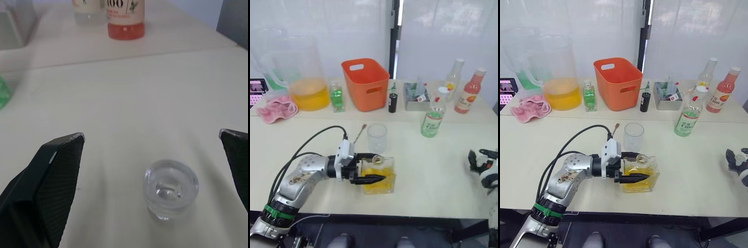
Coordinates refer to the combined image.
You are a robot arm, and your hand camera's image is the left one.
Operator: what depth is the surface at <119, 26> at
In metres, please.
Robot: about 0.322 metres
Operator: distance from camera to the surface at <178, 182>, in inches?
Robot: about 5.2 inches
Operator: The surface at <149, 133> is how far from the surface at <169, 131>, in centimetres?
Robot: about 1.7 centimetres
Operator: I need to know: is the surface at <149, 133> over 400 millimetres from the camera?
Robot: no
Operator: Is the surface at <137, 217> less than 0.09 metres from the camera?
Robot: no
